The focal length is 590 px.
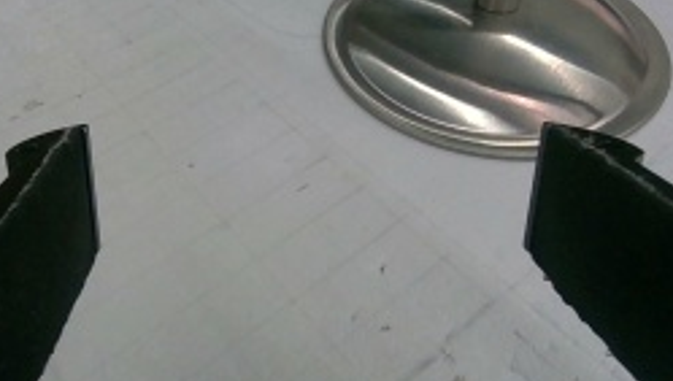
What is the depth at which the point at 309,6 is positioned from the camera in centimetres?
28.6

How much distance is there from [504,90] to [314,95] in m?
0.074

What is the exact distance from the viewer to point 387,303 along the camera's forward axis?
0.617 feet

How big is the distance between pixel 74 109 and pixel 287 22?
0.108 metres

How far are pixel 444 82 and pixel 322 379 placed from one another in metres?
0.128

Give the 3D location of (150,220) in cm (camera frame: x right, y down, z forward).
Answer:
(-6.6, 1.1, 20.3)

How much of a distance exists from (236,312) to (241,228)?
31 mm

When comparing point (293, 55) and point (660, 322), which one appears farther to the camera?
point (293, 55)

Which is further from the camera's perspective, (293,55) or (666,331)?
(293,55)

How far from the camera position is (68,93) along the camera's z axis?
0.244 metres

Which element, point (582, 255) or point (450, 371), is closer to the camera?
point (582, 255)

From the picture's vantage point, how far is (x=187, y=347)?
175mm

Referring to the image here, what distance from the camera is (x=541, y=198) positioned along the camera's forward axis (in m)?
0.105

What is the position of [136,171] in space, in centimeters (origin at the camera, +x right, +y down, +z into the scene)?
(-7.6, -0.7, 21.7)

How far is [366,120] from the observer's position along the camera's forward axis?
0.238 meters

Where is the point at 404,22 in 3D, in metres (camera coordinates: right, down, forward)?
(0.030, -0.076, 0.266)

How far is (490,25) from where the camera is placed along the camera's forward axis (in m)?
0.256

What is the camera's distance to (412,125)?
232mm

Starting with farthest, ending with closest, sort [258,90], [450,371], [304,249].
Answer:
[258,90], [304,249], [450,371]

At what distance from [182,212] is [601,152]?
0.148m

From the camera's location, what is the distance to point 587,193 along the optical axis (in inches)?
3.69

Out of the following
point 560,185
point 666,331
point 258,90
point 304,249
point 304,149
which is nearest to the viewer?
point 666,331
